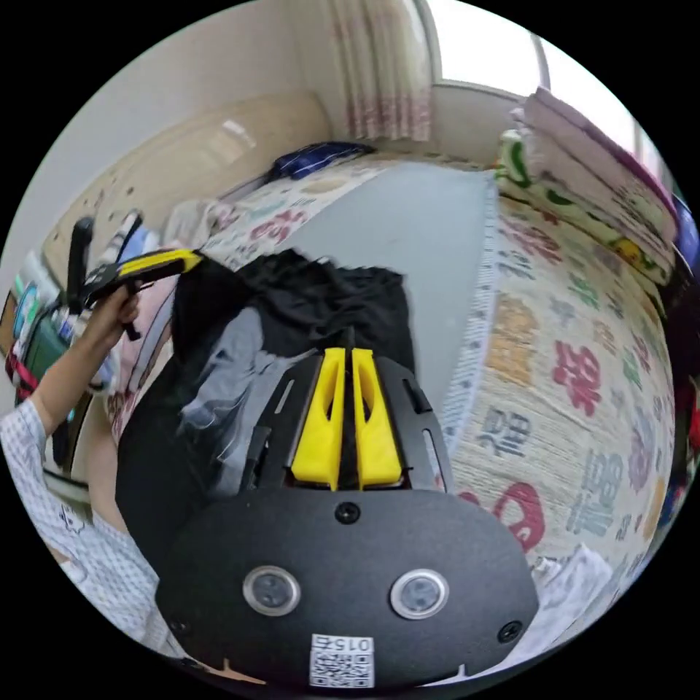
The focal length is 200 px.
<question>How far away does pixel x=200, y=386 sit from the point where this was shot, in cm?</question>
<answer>38.9 centimetres.</answer>
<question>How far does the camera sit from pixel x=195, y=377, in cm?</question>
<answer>About 40.3 centimetres.</answer>
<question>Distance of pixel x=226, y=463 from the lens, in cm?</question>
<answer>30.7 centimetres or so.</answer>
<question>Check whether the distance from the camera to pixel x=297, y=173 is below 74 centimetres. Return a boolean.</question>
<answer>False</answer>
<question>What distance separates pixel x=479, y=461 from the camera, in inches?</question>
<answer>Maybe 10.3 inches.</answer>
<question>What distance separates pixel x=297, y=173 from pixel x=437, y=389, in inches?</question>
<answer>That's roughly 64.1 inches.</answer>
